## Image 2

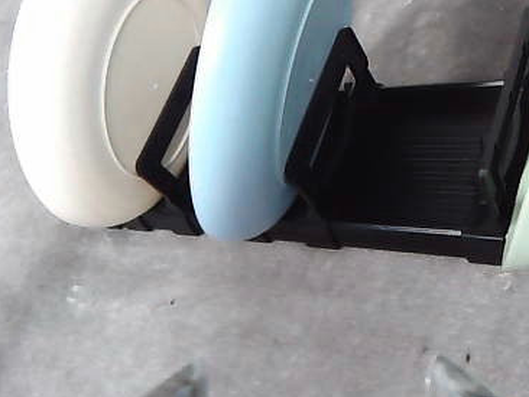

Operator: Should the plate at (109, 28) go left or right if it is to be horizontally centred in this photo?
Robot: right
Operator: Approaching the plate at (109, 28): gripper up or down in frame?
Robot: up
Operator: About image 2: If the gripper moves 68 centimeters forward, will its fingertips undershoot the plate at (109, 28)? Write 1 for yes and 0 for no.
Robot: 0
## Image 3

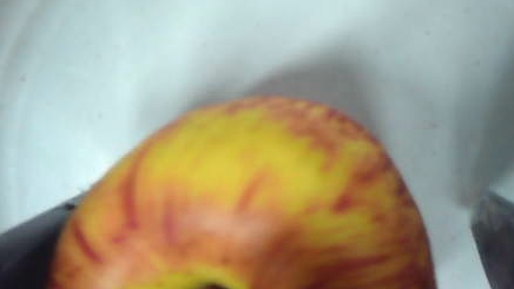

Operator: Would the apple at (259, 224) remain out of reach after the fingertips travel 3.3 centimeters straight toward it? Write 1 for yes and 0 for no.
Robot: 1
